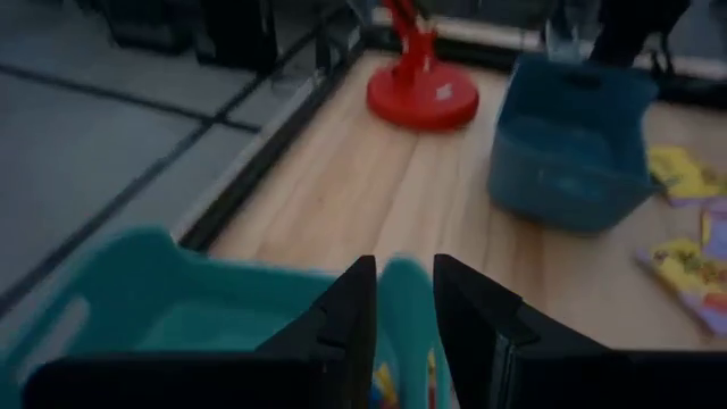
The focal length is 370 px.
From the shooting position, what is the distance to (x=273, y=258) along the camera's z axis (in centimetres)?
30.8

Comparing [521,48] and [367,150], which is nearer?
[367,150]

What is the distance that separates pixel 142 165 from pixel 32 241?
48.5 cm

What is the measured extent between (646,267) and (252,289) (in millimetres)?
328

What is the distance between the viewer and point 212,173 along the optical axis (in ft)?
5.248

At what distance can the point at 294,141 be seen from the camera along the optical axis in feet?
1.388

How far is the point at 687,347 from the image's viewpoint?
10.51 inches

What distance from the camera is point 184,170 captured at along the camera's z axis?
5.244ft

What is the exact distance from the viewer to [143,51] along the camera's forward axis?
7.811 feet

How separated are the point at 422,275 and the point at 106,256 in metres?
0.183

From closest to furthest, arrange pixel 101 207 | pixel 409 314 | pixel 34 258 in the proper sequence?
pixel 409 314 → pixel 34 258 → pixel 101 207

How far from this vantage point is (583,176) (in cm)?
28.6

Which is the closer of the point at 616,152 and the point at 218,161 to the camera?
the point at 616,152

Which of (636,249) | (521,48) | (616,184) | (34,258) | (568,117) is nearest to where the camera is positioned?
(616,184)

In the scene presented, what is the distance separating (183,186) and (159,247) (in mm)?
1452

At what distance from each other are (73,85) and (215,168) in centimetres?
120.2

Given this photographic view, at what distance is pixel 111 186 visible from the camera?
1.515 m

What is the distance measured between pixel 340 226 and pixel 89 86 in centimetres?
241.4

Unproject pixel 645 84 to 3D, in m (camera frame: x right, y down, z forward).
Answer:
(0.295, -0.130, 0.382)

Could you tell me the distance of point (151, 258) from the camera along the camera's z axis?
0.756ft

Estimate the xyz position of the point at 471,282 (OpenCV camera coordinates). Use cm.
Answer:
(2.4, 1.7, 8.4)

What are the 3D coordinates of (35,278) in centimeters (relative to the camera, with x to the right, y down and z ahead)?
(-109.6, 23.6, 120.7)
